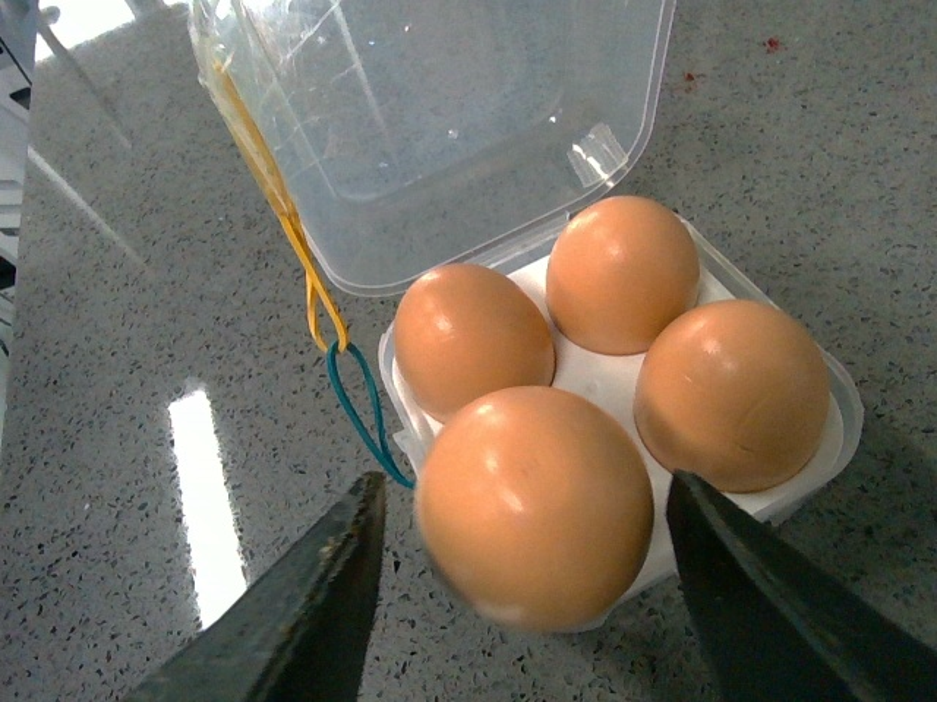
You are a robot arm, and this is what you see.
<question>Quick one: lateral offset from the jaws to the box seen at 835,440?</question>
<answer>Just about 72 mm to the right.</answer>
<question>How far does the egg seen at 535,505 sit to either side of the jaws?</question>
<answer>My estimate is 2 mm to the right.</answer>
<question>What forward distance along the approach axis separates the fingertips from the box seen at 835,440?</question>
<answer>Something like 25 mm.</answer>
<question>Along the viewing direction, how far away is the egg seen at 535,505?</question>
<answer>Its depth is about 88 mm.</answer>
